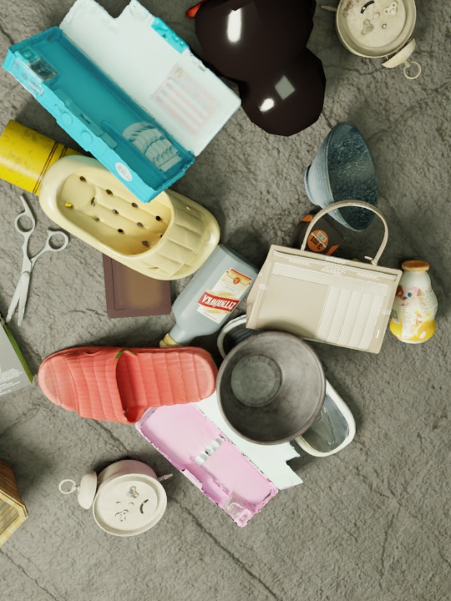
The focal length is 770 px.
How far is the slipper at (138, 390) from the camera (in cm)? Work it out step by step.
Opposite edges: (37, 382), (216, 382)
True span parallel to the image plane ≈ 23.5 cm
Span in pixels = 216 − 37 = 179 px
Depth = focal length × true span ÷ span in pixels = 770 × 23.5 ÷ 179 = 101.1 cm
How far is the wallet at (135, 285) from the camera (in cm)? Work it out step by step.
Opposite edges: (104, 284), (170, 284)
True span parallel to the image plane ≈ 8.7 cm
Span in pixels = 170 − 104 = 66 px
Depth = focal length × true span ÷ span in pixels = 770 × 8.7 ÷ 66 = 101.5 cm
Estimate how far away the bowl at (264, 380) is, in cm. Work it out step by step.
Opposite edges: (270, 331), (270, 444)
True span parallel to the image plane ≈ 14.7 cm
Span in pixels = 444 − 331 = 113 px
Depth = focal length × true span ÷ span in pixels = 770 × 14.7 ÷ 113 = 100.2 cm
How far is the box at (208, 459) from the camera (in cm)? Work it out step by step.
Opposite edges: (151, 408), (262, 509)
True span parallel to the image plane ≈ 21.2 cm
Span in pixels = √((262 − 151)² + (509 − 408)²) = 150 px
Depth = focal length × true span ÷ span in pixels = 770 × 21.2 ÷ 150 = 108.8 cm
